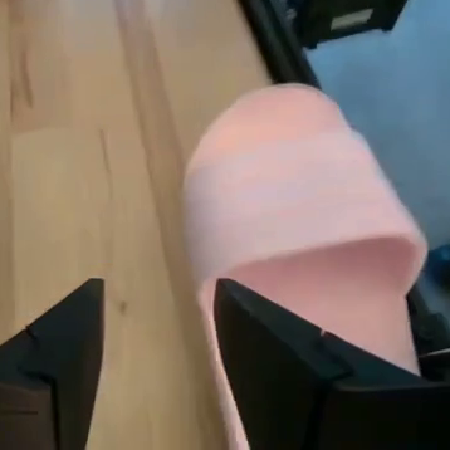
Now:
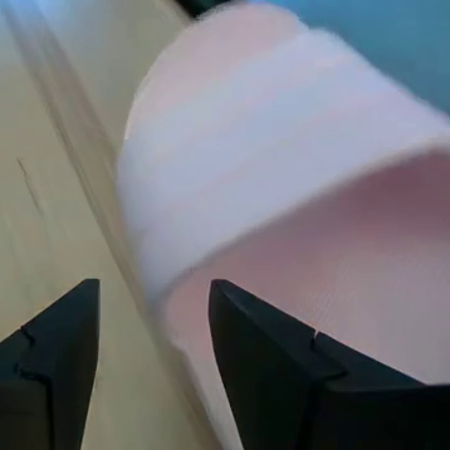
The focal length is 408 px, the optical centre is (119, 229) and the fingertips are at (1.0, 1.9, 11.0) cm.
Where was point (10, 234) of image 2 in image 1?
[81, 189]
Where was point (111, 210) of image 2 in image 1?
[165, 197]
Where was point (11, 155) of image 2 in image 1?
[96, 123]
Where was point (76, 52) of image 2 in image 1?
[167, 55]
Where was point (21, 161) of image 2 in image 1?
[103, 131]
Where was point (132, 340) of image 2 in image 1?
[155, 299]
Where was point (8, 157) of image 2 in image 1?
[92, 124]
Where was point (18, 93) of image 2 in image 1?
[111, 73]
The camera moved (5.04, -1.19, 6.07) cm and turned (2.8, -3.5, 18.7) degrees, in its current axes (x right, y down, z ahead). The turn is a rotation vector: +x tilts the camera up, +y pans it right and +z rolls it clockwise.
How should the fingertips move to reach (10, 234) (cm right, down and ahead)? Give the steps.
In image 1: (81, 189)
Lens distortion: small
With the camera's turn undone = (81, 189) rotated by (-2.8, 3.5, -18.7) degrees = (98, 219)
Shift in x = 98 − 10 = 88 px
Pixels from centre = 98 − 119 = -21 px
Depth = (focal length × move right − pixels from centre × move ahead) / shift = (408 × 5.04 − (-21) × 6.07) / 88 = (2056.32 − (-127.47)) / 88 = 2183.79 / 88 = 24.8 cm
Right of the camera = (x − centre x) × depth / focal length = (10 − 119) × 24.8 / 408 = -6.6 cm
Down from the camera = (y − centre y) × depth / focal length = (234 − 229) × 24.8 / 408 = 0.3 cm
From the fingertips = (right, down, depth) − fingertips = (-6.6, 0.3, 24.8) − (1.0, 1.9, 11.0) = (-7.6, -1.6, 13.8) cm
Between the fingers? no
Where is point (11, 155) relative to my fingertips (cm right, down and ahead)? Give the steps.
In image 1: (96, 123)
Lens distortion: small
With the camera's turn undone = (96, 123) rotated by (-2.8, 3.5, -18.7) degrees = (92, 153)
Shift in x = 92 − 11 = 81 px
Pixels from centre = 92 − 119 = -27 px
Depth = (focal length × move right − pixels from centre × move ahead) / shift = (408 × 5.04 − (-27) × 6.07) / 81 = (2056.32 − (-163.89)) / 81 = 2220.21 / 81 = 27.4 cm
Right of the camera = (x − centre x) × depth / focal length = (11 − 119) × 27.4 / 408 = -7.3 cm
Down from the camera = (y − centre y) × depth / focal length = (155 − 229) × 27.4 / 408 = -5.0 cm
From the fingertips = (right, down, depth) − fingertips = (-7.3, -5.0, 27.4) − (1.0, 1.9, 11.0) = (-8.3, -6.9, 16.4) cm
Between the fingers? no
